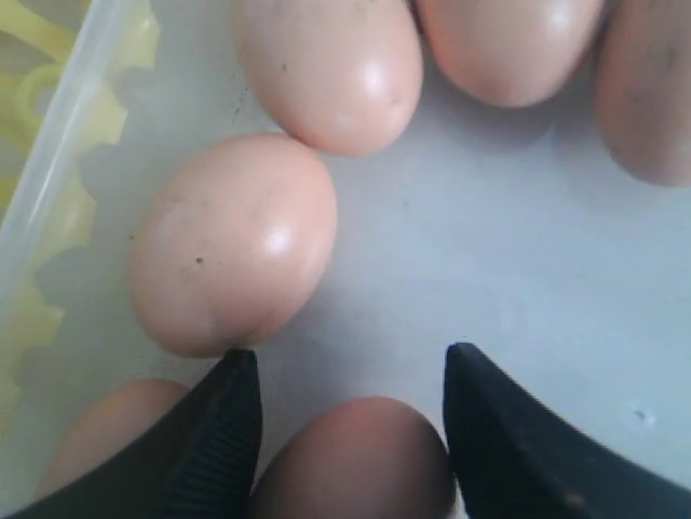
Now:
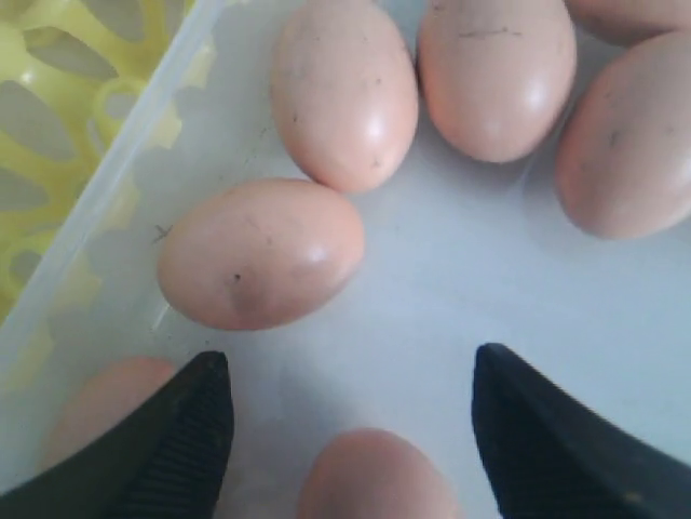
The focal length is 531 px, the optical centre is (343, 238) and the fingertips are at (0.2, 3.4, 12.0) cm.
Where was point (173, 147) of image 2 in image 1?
[120, 141]
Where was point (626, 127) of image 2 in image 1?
[682, 42]
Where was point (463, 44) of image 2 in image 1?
out of view
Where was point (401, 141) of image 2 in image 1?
[407, 84]
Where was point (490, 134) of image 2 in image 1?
[509, 73]
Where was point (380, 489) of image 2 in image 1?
out of view
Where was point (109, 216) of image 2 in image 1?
[59, 234]
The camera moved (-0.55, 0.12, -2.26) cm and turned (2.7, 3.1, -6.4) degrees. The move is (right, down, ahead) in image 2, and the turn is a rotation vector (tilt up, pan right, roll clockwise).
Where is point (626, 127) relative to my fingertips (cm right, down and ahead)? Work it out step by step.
Same point in image 1: (682, 42)
Lens distortion: small
Without the rotation = (682, 42) rotated by (-2.7, -3.1, 6.4) degrees = (656, 111)
Disparity in x = 656 - 626 = 30 px
Pixels from centre = 656 - 343 = 313 px
Depth = (focal length * move right - pixels from centre * move ahead) / disparity = (531 * (-0.55) - 313 * (-2.26)) / 30 = (-292.05 - (-707.38)) / 30 = 415.33 / 30 = 13.8 cm
Right of the camera = (x - centre x) * depth / focal length = (626 - 343) * 13.8 / 531 = 7.4 cm
Down from the camera = (y - centre y) * depth / focal length = (127 - 238) * 13.8 / 531 = -2.9 cm
From the fingertips = (right, down, depth) - fingertips = (7.4, -2.9, 13.8) - (0.2, 3.4, 12.0) = (7.2, -6.3, 1.8) cm
Would the fingertips close on that exact spot? no
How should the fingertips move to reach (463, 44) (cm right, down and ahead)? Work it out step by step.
Same point in image 1: out of view, so can't triangulate
Depth ≈ 13.9 cm
Right of the camera = (x - centre x) * depth / focal length = (463 - 343) * 13.9 / 531 = 3.1 cm
Down from the camera = (y - centre y) * depth / focal length = (44 - 238) * 13.9 / 531 = -5.1 cm
From the fingertips = (right, down, depth) - fingertips = (3.1, -5.1, 13.9) - (0.2, 3.4, 12.0) = (2.9, -8.5, 1.9) cm
Would the fingertips close on that exact spot? no
